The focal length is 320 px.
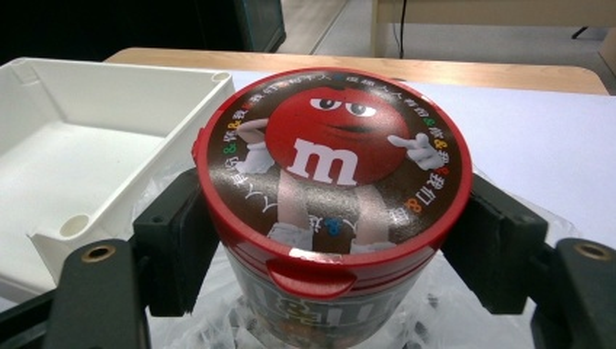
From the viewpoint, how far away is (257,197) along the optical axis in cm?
6.6

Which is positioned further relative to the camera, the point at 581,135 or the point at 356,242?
the point at 581,135

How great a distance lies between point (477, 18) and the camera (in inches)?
51.99

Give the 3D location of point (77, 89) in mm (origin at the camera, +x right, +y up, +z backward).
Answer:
(-272, 100, -371)

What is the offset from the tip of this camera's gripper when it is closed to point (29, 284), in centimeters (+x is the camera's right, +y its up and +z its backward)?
(-20.4, -7.1, -10.9)

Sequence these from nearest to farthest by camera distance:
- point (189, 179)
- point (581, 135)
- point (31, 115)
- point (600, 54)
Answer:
point (189, 179), point (581, 135), point (31, 115), point (600, 54)

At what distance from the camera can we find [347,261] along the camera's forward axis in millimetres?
57

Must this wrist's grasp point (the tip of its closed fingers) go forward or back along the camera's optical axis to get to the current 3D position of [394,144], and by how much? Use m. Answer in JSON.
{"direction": "back", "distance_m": 0.034}

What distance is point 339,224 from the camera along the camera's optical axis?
0.063 metres

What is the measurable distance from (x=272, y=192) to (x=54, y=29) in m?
1.252

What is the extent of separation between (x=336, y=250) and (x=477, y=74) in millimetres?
469

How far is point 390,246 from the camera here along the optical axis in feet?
0.197

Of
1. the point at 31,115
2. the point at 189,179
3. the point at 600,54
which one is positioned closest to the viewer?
the point at 189,179

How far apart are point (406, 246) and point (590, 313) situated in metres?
0.028

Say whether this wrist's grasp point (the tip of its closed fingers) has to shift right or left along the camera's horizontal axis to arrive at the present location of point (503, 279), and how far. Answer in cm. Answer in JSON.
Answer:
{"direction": "right", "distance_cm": 3.5}

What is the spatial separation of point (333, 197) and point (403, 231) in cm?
1.6

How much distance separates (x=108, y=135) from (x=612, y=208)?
19.84 inches

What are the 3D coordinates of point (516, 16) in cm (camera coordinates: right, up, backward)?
(85.5, 64.3, -128.0)

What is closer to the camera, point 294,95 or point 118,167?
point 294,95

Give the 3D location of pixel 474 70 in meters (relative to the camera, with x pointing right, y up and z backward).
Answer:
(0.238, 0.147, -0.448)

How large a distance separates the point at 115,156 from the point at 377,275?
0.375 meters

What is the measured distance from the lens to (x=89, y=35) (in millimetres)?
1055

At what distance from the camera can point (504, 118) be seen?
1.095 ft

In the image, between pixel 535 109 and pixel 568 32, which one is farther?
pixel 568 32

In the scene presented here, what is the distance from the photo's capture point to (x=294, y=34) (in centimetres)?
230.8

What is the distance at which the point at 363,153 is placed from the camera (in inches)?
2.99

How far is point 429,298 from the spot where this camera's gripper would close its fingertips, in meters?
0.124
